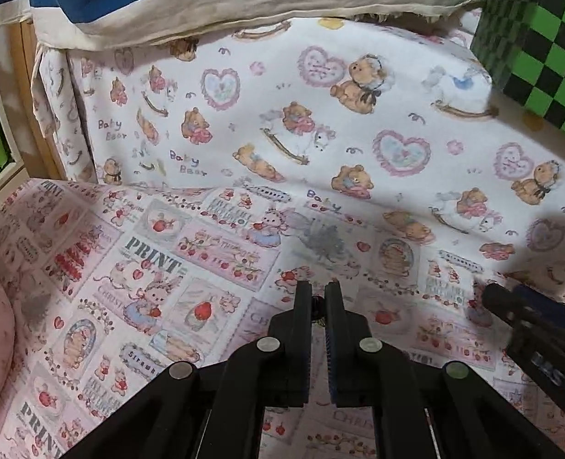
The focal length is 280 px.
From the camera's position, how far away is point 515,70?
80 mm

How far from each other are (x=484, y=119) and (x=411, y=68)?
52mm

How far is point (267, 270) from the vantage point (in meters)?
0.19

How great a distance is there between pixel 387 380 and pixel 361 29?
0.542 feet

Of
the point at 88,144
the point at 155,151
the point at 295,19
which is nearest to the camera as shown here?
the point at 295,19

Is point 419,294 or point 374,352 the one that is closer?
point 374,352

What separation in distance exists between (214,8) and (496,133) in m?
0.18

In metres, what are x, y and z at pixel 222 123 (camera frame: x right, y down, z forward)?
(-0.047, -0.079, 0.200)

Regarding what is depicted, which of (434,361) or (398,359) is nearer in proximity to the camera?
(398,359)

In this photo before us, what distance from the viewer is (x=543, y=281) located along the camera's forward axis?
0.17 metres

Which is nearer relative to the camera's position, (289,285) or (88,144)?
(289,285)

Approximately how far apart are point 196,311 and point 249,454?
0.13 metres

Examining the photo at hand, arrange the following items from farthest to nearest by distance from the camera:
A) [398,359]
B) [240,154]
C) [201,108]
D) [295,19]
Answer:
[240,154] → [201,108] → [295,19] → [398,359]

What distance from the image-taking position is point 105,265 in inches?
7.20

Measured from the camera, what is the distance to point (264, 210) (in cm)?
22.3

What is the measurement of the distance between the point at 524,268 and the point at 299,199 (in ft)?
0.69

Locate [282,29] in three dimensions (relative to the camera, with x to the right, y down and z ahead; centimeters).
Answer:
(-0.4, -11.8, 13.8)

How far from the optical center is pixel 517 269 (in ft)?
0.58

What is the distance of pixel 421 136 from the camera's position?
0.478 feet

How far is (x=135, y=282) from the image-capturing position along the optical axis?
0.574 ft

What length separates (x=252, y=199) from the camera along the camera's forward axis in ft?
0.76

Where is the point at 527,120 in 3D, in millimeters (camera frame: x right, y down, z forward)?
(137, -61, 105)

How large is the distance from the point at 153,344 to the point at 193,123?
16.4cm
